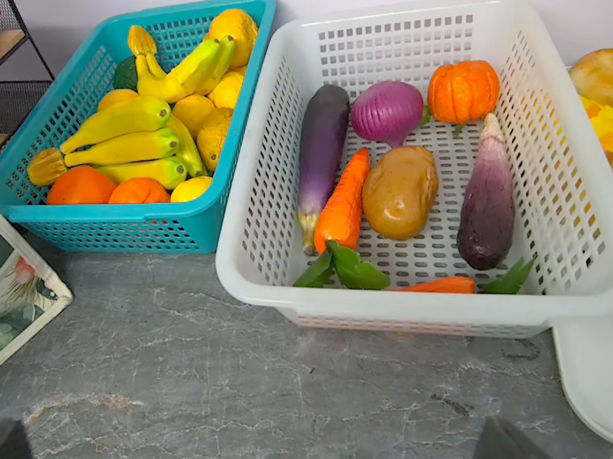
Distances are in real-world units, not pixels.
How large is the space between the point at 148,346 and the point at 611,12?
22.37 inches

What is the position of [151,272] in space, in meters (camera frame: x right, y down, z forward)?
(-0.161, 0.040, 0.470)

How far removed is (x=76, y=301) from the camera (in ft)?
1.515

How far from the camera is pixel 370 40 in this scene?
0.523 metres

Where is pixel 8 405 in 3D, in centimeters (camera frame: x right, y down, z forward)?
(-26.8, 14.7, 40.5)

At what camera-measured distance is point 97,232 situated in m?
0.439

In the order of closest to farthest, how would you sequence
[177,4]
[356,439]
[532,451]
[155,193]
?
[532,451] → [356,439] → [155,193] → [177,4]

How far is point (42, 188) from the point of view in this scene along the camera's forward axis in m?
0.486

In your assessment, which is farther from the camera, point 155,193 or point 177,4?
point 177,4

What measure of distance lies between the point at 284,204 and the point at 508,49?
0.274 metres

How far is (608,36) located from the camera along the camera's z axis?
53.5 centimetres

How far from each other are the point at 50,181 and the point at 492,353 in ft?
1.484

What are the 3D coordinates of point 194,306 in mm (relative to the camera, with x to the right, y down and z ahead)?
(-109, 67, 440)

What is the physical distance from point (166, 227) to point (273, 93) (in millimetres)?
164

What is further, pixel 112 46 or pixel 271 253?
pixel 112 46

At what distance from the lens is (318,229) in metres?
0.423

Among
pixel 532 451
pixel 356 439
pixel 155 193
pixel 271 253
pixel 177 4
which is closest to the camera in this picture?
pixel 532 451

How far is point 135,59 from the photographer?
0.597 meters

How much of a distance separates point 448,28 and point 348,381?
35.8 centimetres

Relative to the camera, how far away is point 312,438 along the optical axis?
1.188 feet

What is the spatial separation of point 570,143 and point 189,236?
0.314 m

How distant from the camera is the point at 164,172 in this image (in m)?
0.461

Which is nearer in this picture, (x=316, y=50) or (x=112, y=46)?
(x=316, y=50)
